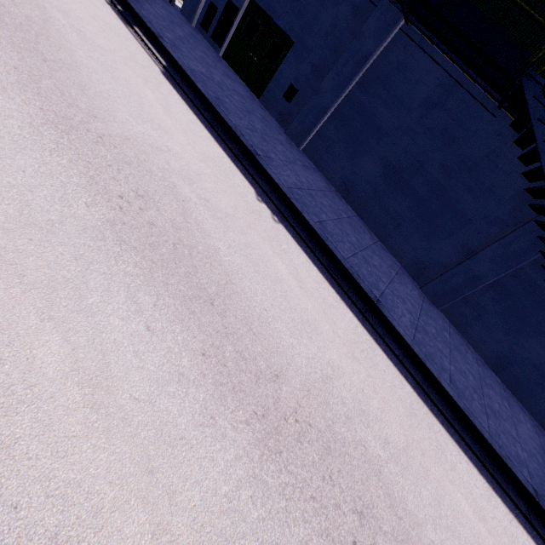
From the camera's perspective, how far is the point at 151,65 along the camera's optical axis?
7.25 m

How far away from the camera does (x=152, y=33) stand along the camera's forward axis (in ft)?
26.9

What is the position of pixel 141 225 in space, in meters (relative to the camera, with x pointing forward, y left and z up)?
(3.70, 1.78, 0.64)

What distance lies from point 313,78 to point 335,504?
12.3 metres

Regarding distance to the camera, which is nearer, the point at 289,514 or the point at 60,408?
the point at 60,408

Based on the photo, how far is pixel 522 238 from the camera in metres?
7.99

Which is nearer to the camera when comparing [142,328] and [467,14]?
[142,328]

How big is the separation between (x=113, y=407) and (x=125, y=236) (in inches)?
79.4

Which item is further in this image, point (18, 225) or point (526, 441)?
point (526, 441)

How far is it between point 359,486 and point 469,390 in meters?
5.26

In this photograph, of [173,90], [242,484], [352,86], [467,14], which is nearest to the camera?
[242,484]

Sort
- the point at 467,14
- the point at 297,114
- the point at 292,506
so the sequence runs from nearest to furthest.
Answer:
the point at 292,506, the point at 467,14, the point at 297,114

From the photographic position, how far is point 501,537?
179 inches

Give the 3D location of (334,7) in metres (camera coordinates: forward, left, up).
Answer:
(9.41, -2.13, 9.16)

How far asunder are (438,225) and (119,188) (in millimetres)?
9429

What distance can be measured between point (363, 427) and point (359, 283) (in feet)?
10.8

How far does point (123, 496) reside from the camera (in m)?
2.01

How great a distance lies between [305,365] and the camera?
4062 millimetres

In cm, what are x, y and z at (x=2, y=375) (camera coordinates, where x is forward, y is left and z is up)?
(200, 198, -75)

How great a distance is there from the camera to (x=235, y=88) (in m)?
10.4

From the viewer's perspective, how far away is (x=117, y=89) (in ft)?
17.8

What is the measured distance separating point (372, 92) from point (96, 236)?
33.1ft

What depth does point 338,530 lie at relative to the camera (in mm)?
2879
